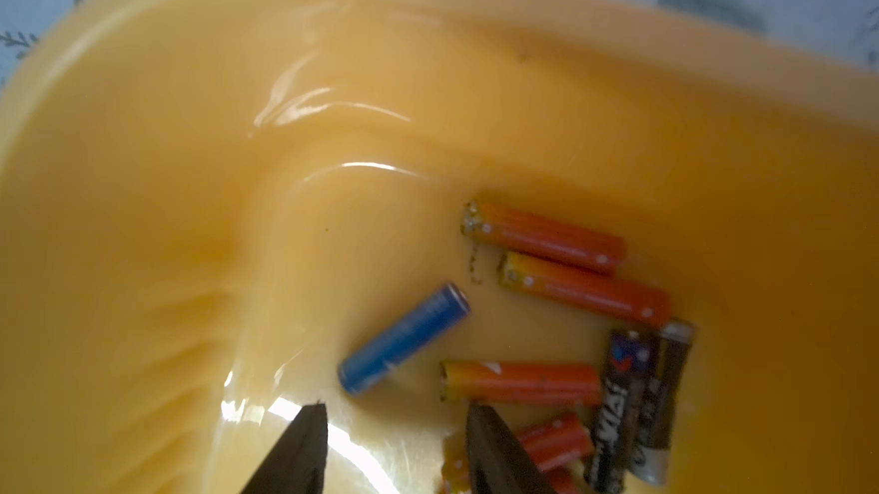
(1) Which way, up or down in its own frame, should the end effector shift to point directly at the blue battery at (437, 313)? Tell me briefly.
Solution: Go up.
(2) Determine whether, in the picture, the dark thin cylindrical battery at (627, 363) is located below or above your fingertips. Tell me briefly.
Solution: In the picture, the dark thin cylindrical battery at (627, 363) is above the fingertips.
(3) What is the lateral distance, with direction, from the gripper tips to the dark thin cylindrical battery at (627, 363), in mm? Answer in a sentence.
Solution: The TCP must translate sideways to align with the dark thin cylindrical battery at (627, 363), by 63 millimeters to the right.
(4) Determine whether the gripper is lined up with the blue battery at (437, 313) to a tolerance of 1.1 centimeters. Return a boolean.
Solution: False
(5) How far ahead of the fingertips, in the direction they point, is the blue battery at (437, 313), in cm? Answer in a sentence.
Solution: The along-axis distance from the fingertips to the blue battery at (437, 313) works out to 2 centimeters.
